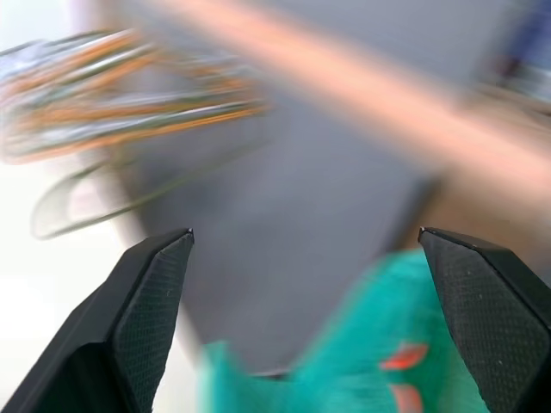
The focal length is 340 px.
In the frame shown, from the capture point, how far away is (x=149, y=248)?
79 mm

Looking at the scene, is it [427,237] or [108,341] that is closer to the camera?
[108,341]

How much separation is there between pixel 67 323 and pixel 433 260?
9.2 cm

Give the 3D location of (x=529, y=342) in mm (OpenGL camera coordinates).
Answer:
(47, -25, -62)

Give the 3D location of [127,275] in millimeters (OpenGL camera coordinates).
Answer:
(-30, -14, -70)

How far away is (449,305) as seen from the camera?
0.291 feet

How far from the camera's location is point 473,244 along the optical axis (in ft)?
0.266

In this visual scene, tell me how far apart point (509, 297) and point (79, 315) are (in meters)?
0.082

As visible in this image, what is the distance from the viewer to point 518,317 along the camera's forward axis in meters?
0.064

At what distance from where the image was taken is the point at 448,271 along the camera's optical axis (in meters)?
0.089

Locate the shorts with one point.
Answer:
[386, 344]

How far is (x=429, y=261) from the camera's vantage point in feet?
0.337

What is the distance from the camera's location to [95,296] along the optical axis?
66mm

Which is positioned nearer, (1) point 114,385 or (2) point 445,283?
(1) point 114,385

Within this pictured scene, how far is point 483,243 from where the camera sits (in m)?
0.084

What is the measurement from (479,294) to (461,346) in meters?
0.017
